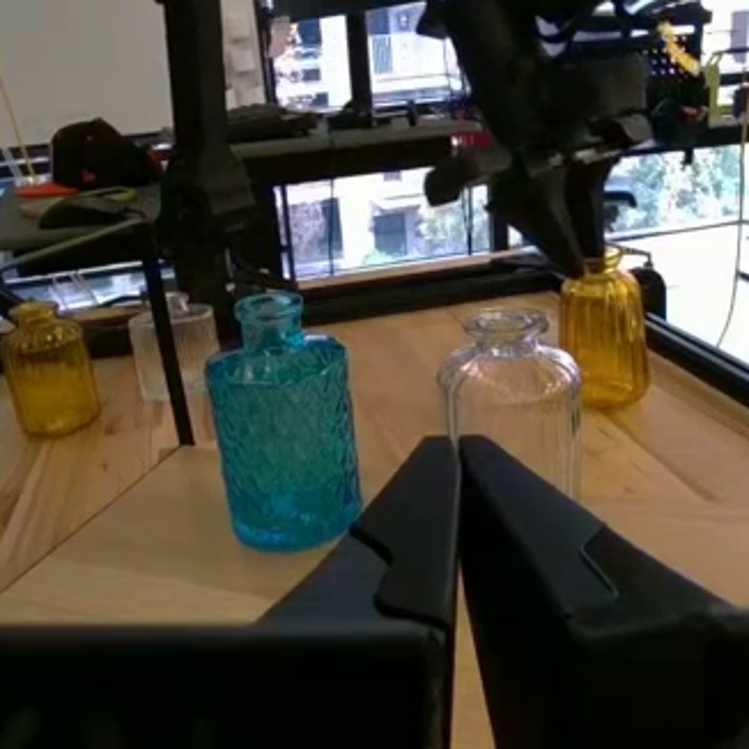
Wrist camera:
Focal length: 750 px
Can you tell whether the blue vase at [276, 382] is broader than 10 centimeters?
No.

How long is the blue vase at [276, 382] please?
About 11.4 centimeters.

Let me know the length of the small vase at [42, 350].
About 10.3 centimeters.

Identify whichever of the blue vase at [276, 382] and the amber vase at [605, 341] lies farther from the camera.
The amber vase.

